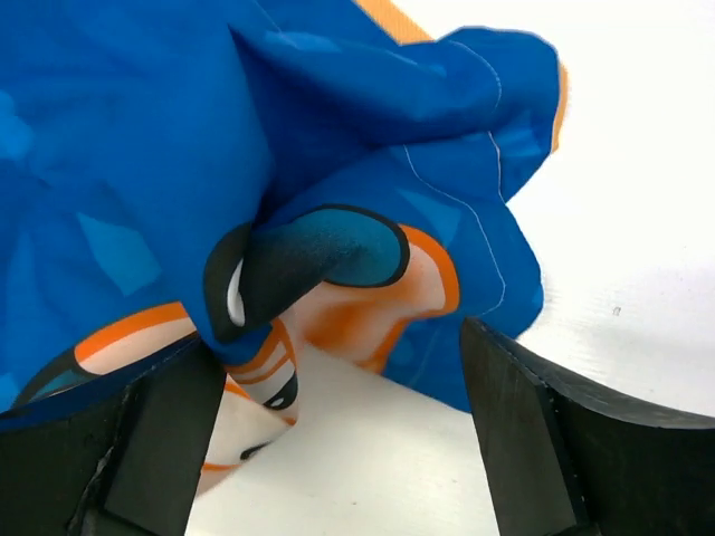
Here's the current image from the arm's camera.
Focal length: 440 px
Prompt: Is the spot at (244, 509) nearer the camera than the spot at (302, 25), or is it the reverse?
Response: Should be the spot at (302, 25).

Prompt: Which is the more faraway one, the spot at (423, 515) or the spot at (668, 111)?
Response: Probably the spot at (423, 515).

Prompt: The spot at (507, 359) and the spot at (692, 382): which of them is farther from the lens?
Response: The spot at (692, 382) is further.

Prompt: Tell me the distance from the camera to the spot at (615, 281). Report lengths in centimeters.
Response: It's about 24.3 cm away.

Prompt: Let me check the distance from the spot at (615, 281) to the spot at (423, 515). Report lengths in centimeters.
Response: Looks like 18.4 cm.

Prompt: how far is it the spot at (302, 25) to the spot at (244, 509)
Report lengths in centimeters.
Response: About 30.9 cm, straight-line.

